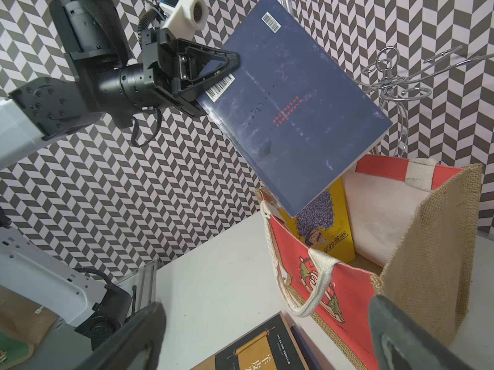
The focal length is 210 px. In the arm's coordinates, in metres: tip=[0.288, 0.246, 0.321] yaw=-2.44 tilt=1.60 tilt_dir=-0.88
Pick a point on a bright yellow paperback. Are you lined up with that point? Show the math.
Bright yellow paperback: at (327, 224)
Where the gripper would land if lowered vertically: below the image
Offset right in the image ≈ 0.106 m
Offset up in the image ≈ 0.279 m
Image right, in the arm's axes = (cos(yaw), sin(yaw)) = (cos(-2.44), sin(-2.44)) = (-0.764, -0.645)
Image up, in the arm's axes = (-sin(yaw), cos(yaw)) = (0.645, -0.764)
Move = offset right × image right + offset up × image up = 0.106 × (-0.764, -0.645) + 0.279 × (0.645, -0.764) = (0.099, -0.282) m
Target = tip + move = (0.288, 0.246) + (0.099, -0.282) = (0.387, -0.036) m
Distance to move = √(0.099² + (-0.282)²) = 0.299 m
Lined up (within 0.02 m)? 0.299 ≥ 0.02, so no
